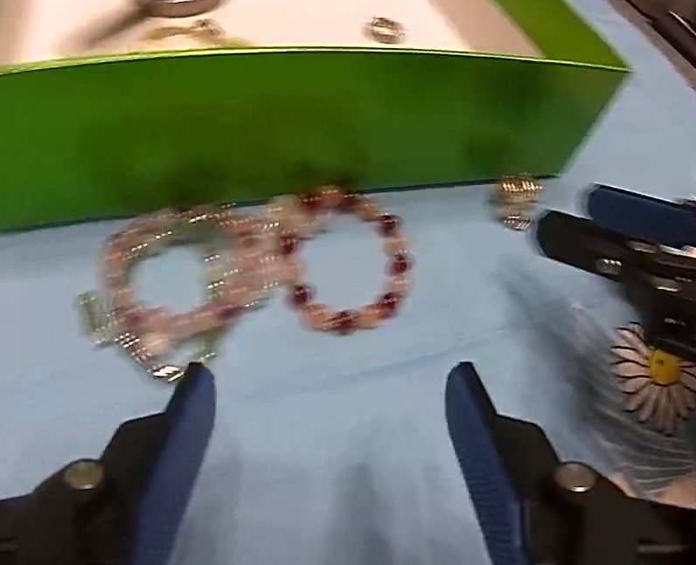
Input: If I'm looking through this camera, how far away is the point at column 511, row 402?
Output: Roughly 0.190m from the viewpoint.
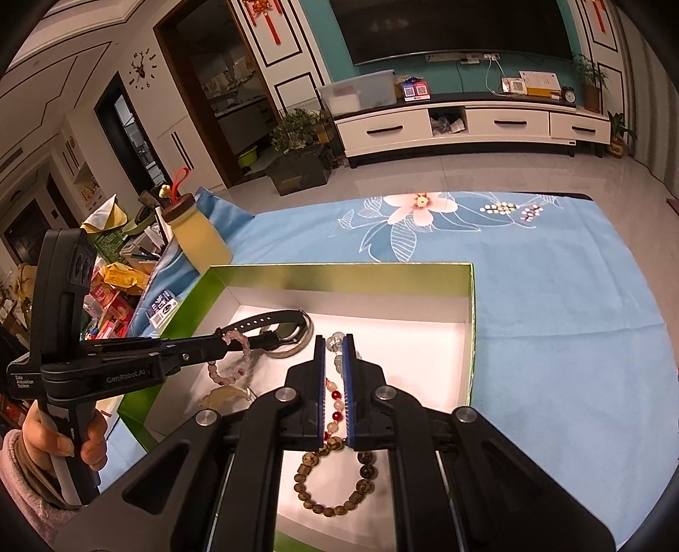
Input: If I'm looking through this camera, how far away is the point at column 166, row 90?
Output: Roughly 1.667m from the viewpoint.
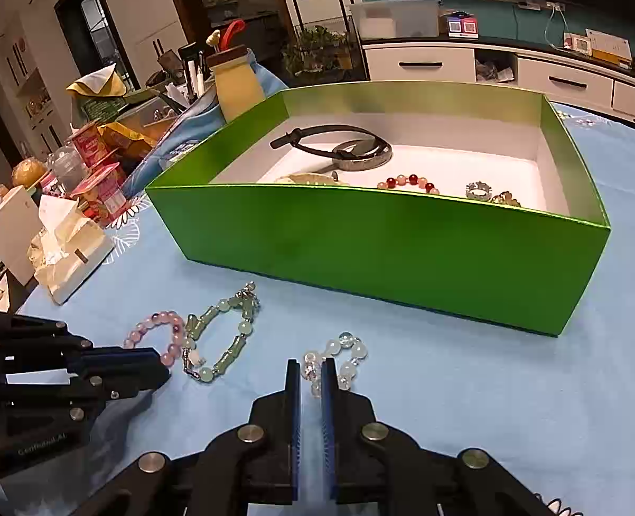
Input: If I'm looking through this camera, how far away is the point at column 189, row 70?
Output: Roughly 0.442m from the viewpoint.
